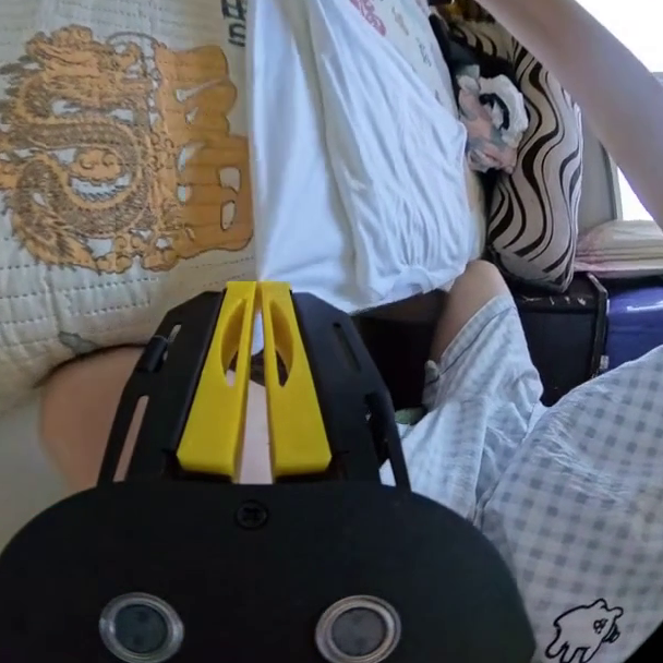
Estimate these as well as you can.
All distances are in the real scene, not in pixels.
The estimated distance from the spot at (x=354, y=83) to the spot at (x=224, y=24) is 6 in.
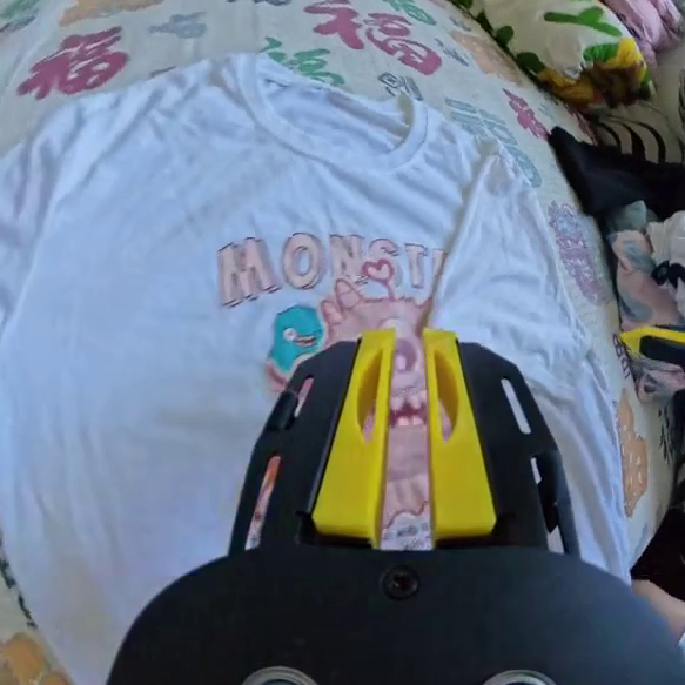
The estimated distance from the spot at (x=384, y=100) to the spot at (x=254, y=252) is 9 in.
